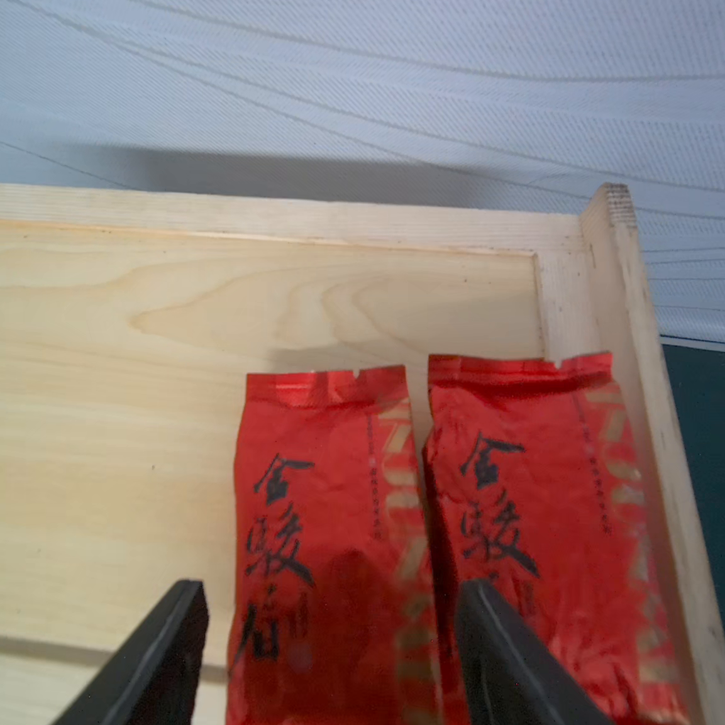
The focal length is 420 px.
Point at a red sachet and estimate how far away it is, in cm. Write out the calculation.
Pixel: (334, 674)
Opposite edges: (237, 559), (429, 559)
Size in the image = 429 - 237 = 192 px
Actual size ≈ 4.8 cm
Distance from the camera = focal length · actual size / size in the image = 420 · 4.8 / 192 = 10.5 cm
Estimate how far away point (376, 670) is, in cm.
9.5
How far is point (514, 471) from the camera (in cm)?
11.2
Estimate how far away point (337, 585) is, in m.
0.10
